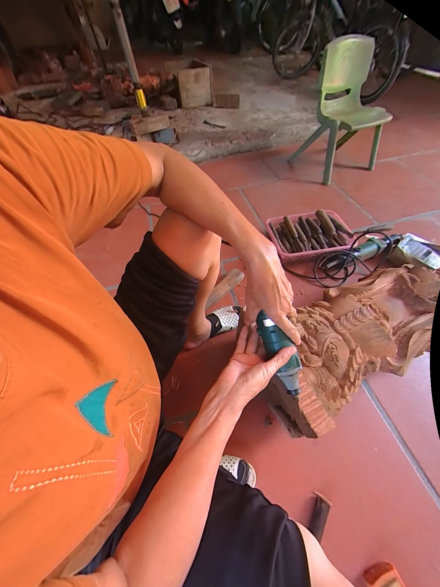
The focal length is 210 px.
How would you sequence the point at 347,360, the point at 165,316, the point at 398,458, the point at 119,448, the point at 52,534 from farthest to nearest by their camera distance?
the point at 398,458, the point at 347,360, the point at 165,316, the point at 119,448, the point at 52,534

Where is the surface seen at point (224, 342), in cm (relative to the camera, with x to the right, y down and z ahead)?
(1.4, 16.0, 69.6)

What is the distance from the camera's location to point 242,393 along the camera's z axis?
31.1cm

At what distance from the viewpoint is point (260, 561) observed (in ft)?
0.677

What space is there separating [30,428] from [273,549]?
9.98 inches

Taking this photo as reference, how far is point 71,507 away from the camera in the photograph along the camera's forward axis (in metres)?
0.176

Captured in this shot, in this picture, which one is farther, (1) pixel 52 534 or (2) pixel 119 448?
(2) pixel 119 448

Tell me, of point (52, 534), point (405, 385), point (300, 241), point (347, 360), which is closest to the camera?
point (52, 534)

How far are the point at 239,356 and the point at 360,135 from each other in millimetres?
1445

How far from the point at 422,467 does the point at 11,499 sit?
79.2 centimetres

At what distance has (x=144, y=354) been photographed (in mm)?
347

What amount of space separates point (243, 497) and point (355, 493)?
42.0 cm

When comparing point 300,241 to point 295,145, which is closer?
point 300,241

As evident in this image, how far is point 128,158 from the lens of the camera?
0.259m

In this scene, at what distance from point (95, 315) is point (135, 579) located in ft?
0.861

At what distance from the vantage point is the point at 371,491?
49.1cm

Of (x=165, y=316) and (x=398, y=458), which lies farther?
(x=398, y=458)

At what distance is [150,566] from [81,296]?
0.918ft

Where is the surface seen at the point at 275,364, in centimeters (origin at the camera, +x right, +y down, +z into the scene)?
(8.9, 11.3, 34.0)

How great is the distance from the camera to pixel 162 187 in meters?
0.322

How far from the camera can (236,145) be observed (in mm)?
1420

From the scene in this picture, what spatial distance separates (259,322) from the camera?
373mm

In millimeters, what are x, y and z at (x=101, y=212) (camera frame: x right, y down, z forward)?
(-149, -102, 269)
